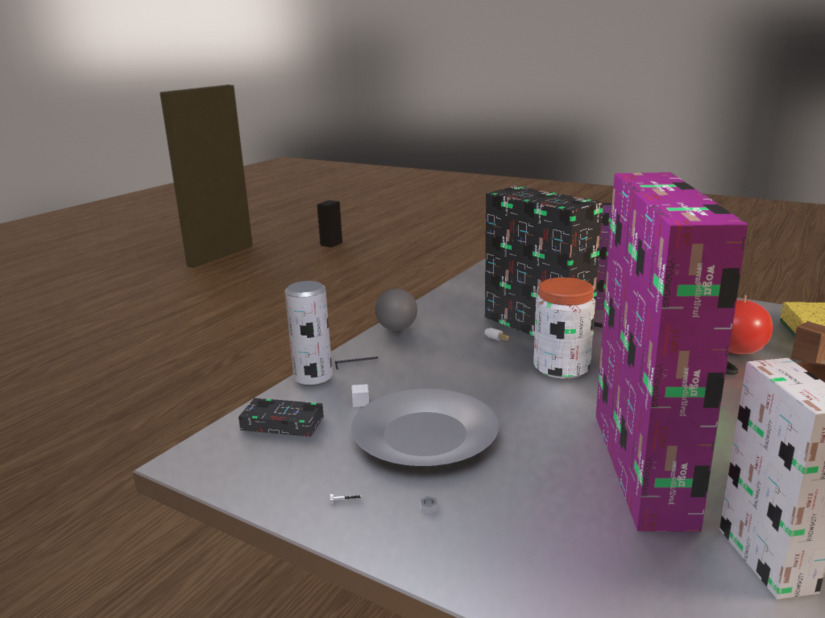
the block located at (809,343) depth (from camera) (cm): 96
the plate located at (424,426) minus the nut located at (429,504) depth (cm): 13
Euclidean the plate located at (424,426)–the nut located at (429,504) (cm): 14
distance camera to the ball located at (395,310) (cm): 107
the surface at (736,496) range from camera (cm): 62
